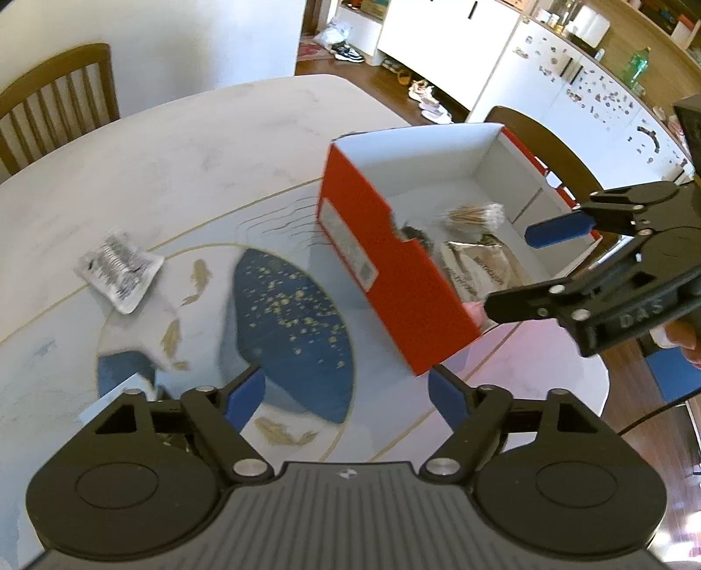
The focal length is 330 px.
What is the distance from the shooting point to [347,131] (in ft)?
1.514

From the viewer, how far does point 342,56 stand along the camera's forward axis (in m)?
2.154

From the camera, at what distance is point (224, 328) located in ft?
0.953

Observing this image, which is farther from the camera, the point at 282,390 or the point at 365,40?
the point at 365,40

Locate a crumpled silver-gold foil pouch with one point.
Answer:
(477, 268)

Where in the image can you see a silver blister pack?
(118, 272)

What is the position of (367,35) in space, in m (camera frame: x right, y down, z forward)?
(0.198, -2.119, 2.053)

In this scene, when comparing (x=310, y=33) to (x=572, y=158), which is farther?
(x=310, y=33)

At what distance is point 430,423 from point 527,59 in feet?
6.491

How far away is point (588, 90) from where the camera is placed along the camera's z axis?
3.626ft

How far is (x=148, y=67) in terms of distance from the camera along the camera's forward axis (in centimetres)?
74.7

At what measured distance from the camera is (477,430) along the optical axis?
7.4cm

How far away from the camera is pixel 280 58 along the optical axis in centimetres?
104.2

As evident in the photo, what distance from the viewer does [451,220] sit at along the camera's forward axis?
0.388 m

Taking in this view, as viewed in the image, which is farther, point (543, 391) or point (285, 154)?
point (285, 154)

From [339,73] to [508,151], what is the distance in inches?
87.36

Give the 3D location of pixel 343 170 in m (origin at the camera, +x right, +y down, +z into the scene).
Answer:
(0.001, -0.113, 0.275)

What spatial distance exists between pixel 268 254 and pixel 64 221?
0.280 meters

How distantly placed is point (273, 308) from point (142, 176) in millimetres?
258
